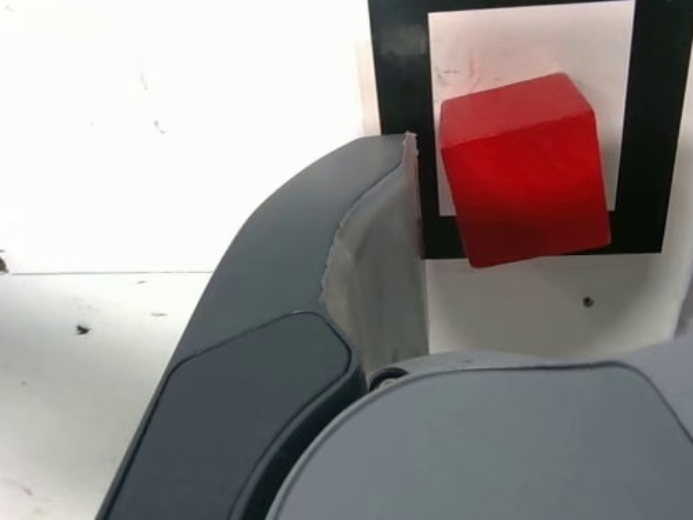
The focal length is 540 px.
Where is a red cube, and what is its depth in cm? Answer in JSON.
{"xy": [518, 141], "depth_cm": 13.7}
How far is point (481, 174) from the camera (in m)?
0.14
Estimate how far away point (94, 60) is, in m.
0.18
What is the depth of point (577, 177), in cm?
14.0
